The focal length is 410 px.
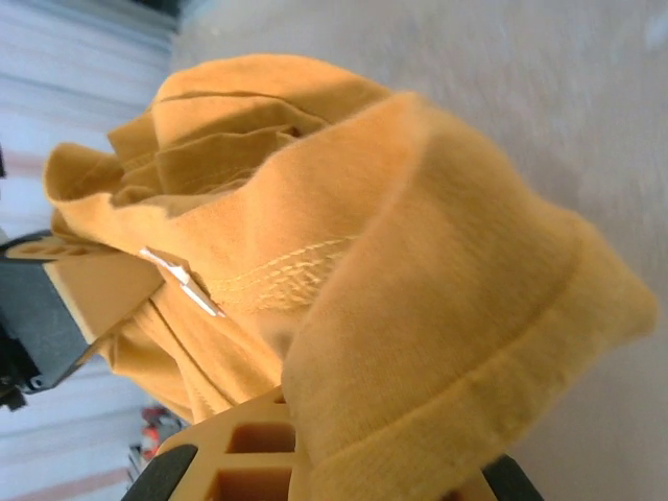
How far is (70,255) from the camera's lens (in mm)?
161

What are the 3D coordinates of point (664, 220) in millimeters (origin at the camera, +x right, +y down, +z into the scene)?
(134, -11, 164)

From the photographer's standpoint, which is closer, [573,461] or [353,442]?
[353,442]

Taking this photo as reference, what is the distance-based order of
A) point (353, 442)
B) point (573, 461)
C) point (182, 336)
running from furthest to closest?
point (573, 461), point (182, 336), point (353, 442)

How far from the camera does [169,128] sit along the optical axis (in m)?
0.157

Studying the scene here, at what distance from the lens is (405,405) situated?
61 millimetres

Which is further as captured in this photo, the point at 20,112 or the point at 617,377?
the point at 20,112

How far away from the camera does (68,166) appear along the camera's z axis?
16.9cm

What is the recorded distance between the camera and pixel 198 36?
54.7 centimetres

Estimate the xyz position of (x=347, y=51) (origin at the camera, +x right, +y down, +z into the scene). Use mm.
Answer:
(12, -151, 315)

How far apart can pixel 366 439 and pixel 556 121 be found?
19.3 cm

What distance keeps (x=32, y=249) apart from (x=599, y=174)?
24.7 centimetres

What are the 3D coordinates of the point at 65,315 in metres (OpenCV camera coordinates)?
(-0.103, 0.026, 0.158)

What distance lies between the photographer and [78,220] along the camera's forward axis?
0.158m

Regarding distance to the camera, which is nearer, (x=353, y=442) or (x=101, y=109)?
(x=353, y=442)

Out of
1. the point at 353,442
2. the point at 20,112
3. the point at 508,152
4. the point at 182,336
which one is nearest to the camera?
the point at 353,442

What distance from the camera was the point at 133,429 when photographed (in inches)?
28.84

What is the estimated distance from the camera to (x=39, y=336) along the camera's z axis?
16.4cm

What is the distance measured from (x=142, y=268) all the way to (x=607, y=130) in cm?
20.9

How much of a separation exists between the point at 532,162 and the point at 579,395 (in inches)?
4.41

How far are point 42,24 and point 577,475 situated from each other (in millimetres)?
773

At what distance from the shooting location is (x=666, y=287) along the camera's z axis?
163mm

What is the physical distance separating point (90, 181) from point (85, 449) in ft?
2.309
